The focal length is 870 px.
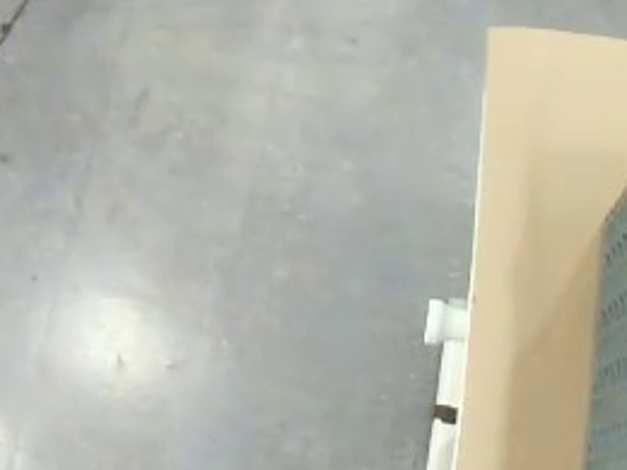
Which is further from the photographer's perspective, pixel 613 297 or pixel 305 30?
pixel 305 30

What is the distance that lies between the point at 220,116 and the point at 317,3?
277 mm

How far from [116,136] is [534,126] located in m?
1.06

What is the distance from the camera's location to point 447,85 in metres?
1.48

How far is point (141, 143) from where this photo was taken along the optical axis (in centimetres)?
147.1

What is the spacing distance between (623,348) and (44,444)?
1.12 meters

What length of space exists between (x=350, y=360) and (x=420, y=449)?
17.7 cm

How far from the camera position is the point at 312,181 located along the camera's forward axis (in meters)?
1.44

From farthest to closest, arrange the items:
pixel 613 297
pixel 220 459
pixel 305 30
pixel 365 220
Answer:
pixel 305 30 > pixel 365 220 > pixel 220 459 > pixel 613 297

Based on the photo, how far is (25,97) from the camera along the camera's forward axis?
1.50 m

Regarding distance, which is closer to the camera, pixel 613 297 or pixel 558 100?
pixel 613 297

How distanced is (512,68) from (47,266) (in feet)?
3.46

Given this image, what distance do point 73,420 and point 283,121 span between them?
1.983 feet

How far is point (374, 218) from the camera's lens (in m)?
1.42

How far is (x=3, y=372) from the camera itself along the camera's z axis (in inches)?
54.01

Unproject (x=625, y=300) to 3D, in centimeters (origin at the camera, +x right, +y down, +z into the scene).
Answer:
(16.0, 3.3, 42.9)

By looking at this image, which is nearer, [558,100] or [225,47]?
[558,100]

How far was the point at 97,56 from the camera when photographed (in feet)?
4.99

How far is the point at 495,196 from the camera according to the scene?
519 mm

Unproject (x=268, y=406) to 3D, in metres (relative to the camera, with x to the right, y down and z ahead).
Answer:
(-0.069, 0.266, 1.344)

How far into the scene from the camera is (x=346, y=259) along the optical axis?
140.4 cm

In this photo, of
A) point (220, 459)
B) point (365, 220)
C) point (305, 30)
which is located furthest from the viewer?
point (305, 30)

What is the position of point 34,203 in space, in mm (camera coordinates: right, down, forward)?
(-476, -54, 1449)
